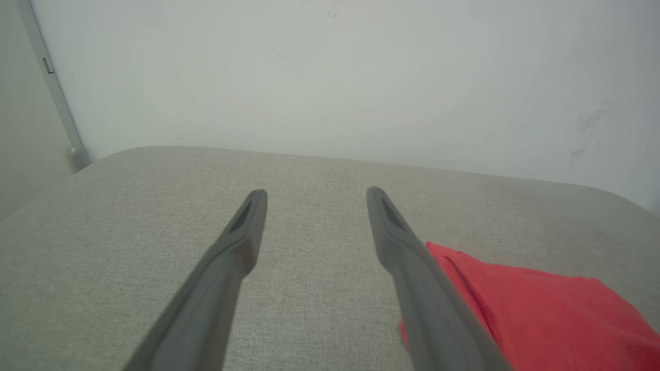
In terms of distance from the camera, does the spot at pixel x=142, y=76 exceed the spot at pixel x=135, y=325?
yep
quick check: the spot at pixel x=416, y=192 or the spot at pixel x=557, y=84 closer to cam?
the spot at pixel x=416, y=192
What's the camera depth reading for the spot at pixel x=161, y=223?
0.291 meters
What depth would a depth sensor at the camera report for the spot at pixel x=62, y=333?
0.182 meters
